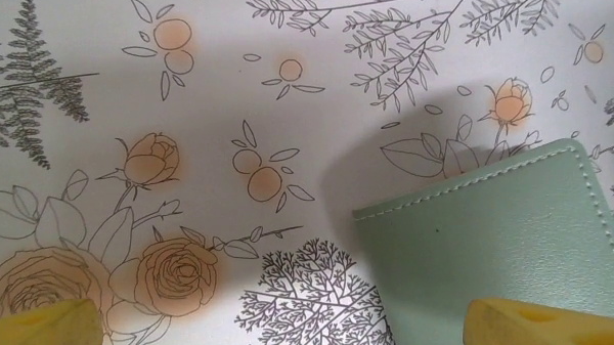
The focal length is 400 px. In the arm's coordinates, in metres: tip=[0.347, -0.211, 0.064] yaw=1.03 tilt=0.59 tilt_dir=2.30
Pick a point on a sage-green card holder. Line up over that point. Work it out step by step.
Sage-green card holder: pixel (519, 228)
Spot straight below the gripper: (271, 282)
Error right in the image ≈ 0.069 m
Error up in the image ≈ 0.018 m
Image right, in the arm's axes = (cos(yaw), sin(yaw)) = (cos(1.03), sin(1.03)) = (0.515, 0.857)
Image up, in the arm's axes = (-sin(yaw), cos(yaw)) = (-0.857, 0.515)
Move = error right × image right + error up × image up = 0.069 × (0.515, 0.857) + 0.018 × (-0.857, 0.515) = (0.020, 0.068) m
New position = tip + move = (0.347, -0.211) + (0.020, 0.068) = (0.367, -0.143) m
Distance to move = √(0.020² + 0.068²) = 0.071 m
Lined up before the move (within 0.02 m)? 0.071 ≥ 0.02, so no
